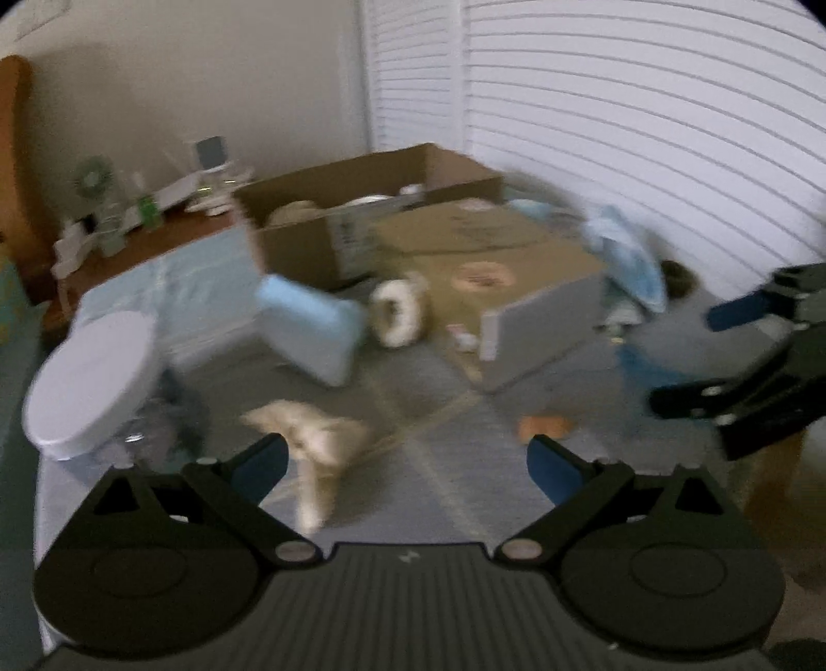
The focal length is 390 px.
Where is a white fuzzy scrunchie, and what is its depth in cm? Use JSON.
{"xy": [395, 315], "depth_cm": 24.7}
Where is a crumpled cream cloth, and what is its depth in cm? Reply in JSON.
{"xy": [310, 439], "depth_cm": 17.1}
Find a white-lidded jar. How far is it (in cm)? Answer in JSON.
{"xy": [88, 382], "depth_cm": 14.0}
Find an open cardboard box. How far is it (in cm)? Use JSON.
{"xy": [362, 207], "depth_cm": 26.3}
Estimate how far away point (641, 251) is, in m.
0.23
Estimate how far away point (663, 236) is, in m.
0.32
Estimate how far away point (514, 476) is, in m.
0.17
